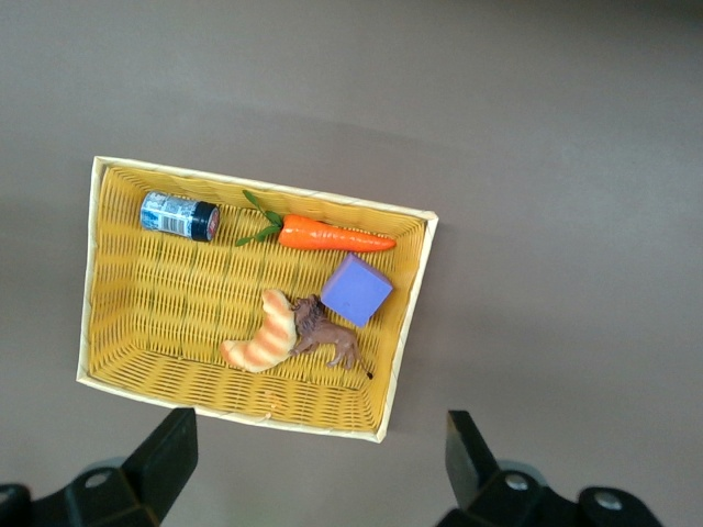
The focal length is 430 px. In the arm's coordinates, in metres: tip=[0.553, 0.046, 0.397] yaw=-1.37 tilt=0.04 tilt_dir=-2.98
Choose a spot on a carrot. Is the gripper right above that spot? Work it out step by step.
Carrot: pixel (299, 231)
Where the gripper would land: (342, 271)
Offset right in the image ≈ -0.052 m
Offset up in the image ≈ 0.046 m
Image right, in the arm's axes = (cos(yaw), sin(yaw)) = (cos(-1.37), sin(-1.37)) = (0.199, -0.980)
Image up, in the arm's axes = (-sin(yaw), cos(yaw)) = (0.980, 0.199)
Move = offset right * image right + offset up * image up = -0.052 * (0.199, -0.980) + 0.046 * (0.980, 0.199) = (0.035, 0.060) m
Target = tip + move = (0.553, 0.046) + (0.035, 0.060) = (0.588, 0.106) m
Distance to move = sqrt(0.035^2 + 0.060^2) = 0.069 m
Lined up (within 0.02 m)? 0.069 >= 0.02, so no
